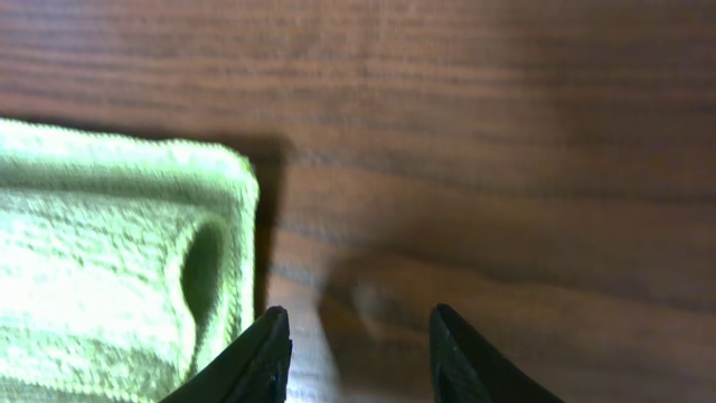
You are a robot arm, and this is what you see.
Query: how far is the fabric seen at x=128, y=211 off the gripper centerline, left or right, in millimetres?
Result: Best guess: 64 millimetres to the left.
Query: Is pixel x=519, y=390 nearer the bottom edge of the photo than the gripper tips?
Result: Yes.
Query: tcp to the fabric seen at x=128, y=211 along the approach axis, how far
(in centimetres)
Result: 1.9 centimetres.
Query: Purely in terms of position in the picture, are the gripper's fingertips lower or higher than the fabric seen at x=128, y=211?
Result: The gripper's fingertips are lower in the picture.
